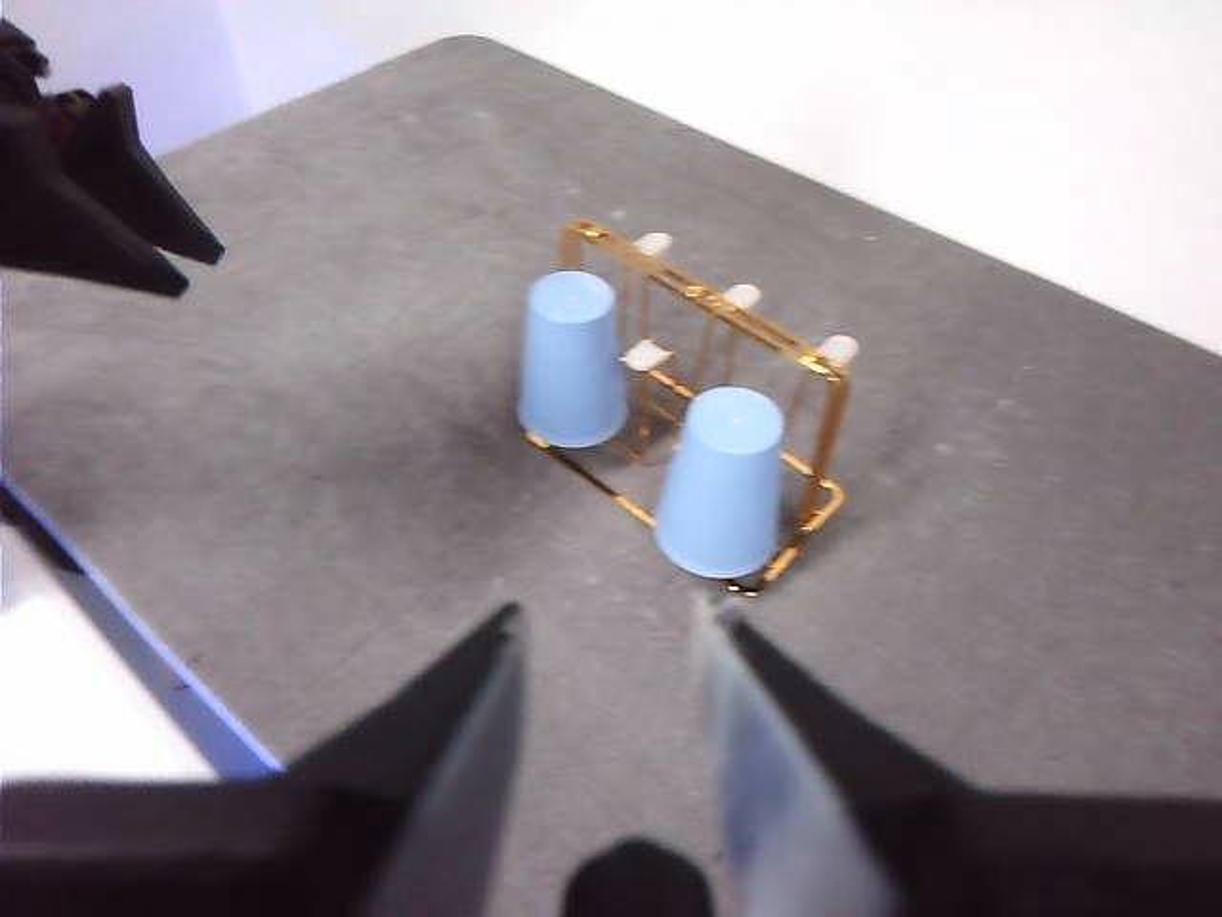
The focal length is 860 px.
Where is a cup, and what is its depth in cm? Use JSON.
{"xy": [718, 507], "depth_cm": 51.5}
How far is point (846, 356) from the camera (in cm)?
52.8
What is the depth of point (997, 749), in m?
0.53
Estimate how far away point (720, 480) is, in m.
0.50
